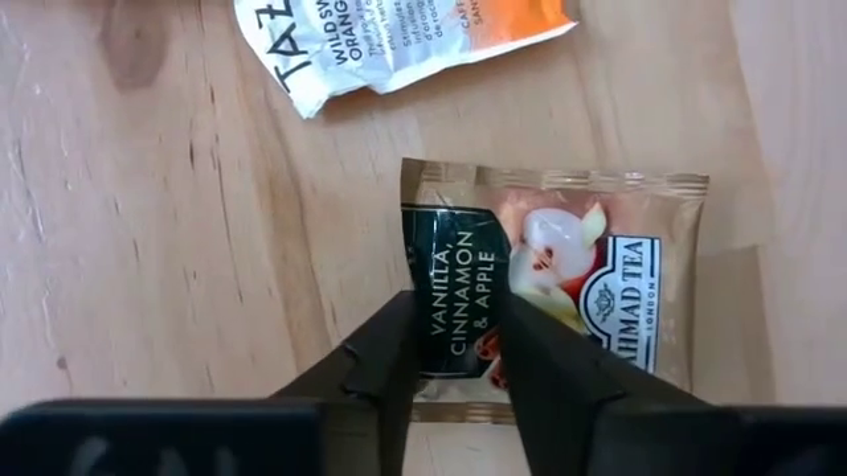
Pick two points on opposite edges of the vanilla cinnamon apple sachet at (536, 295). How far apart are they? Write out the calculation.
Actual size ≈ 5.2 cm
Opposite edges: (415, 290), (693, 303)
Size in pixels = √((693 − 415)² + (303 − 290)²) = 278 px
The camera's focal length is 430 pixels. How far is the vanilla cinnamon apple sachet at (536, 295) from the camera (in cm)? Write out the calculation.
Distance from the camera = focal length × actual size / size in pixels = 430 × 5.2 / 278 = 8.0 cm
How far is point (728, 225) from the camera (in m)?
0.079
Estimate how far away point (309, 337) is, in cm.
7.5
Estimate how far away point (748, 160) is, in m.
0.078
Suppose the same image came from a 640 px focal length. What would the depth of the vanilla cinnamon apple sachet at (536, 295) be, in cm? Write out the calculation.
Distance from the camera = focal length × actual size / size in pixels = 640 × 5.2 / 278 = 12.0 cm
